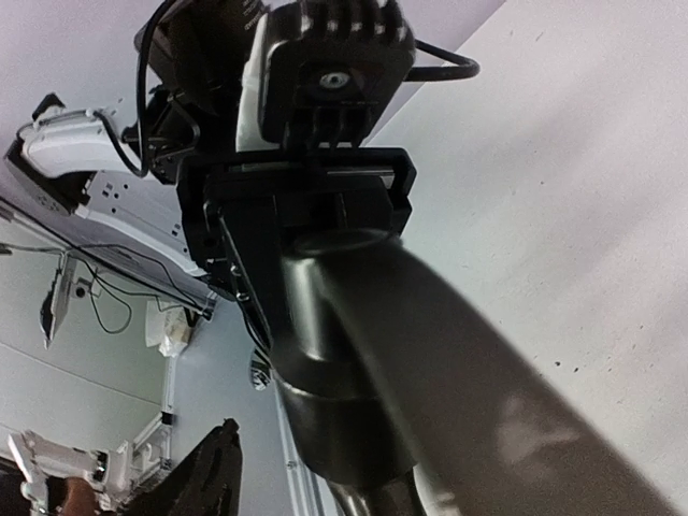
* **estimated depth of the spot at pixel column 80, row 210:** 37 centimeters
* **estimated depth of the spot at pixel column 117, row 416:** 159 centimeters
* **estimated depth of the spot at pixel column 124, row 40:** 45 centimeters
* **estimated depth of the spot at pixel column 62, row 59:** 43 centimeters
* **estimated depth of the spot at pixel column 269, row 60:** 7 centimeters
